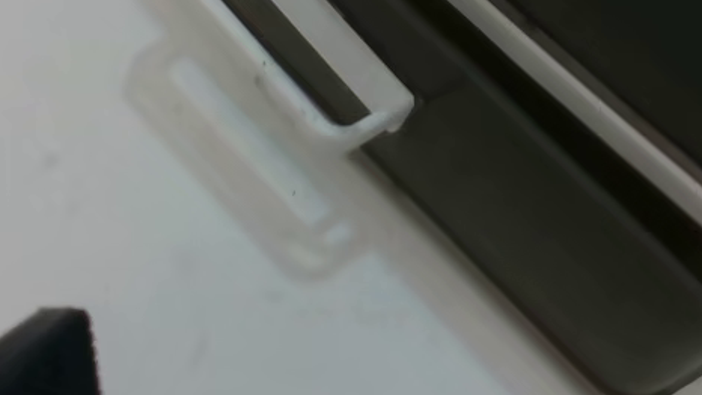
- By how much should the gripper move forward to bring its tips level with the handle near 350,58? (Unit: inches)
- around 8 inches
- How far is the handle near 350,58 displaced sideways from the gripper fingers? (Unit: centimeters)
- 2 centimeters to the left
